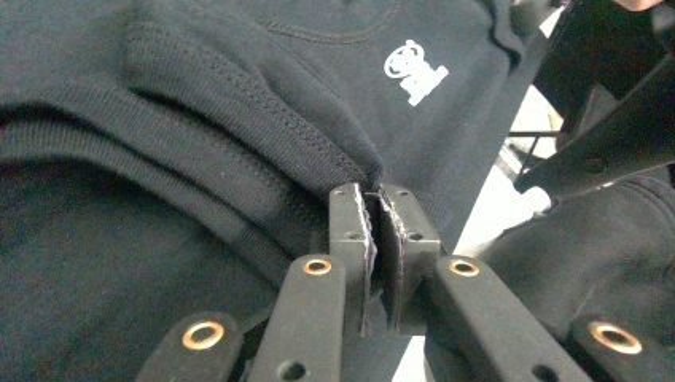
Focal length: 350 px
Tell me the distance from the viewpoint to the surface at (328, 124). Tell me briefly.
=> Depth: 101 mm.
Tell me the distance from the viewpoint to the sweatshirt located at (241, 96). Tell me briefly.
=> I'd estimate 85 mm.
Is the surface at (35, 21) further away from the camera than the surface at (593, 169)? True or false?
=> false
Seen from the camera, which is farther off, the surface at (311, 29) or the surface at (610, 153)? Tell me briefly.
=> The surface at (610, 153) is farther.
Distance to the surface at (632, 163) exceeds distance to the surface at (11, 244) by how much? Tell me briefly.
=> The surface at (632, 163) is 298 mm farther back.
